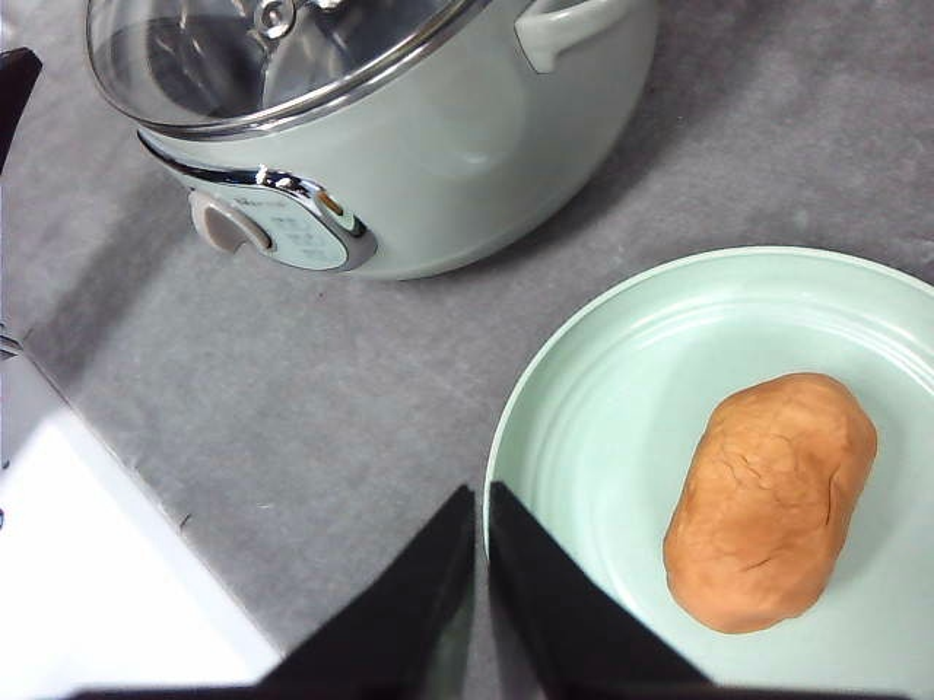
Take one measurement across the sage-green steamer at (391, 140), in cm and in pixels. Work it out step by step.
Real span ≈ 20.6 cm
Edge pixels: (140, 140), (615, 140)
Span in pixels = 615 − 140 = 475 px
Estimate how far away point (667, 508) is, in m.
0.263
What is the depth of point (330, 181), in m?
0.256
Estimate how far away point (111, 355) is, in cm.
42.3
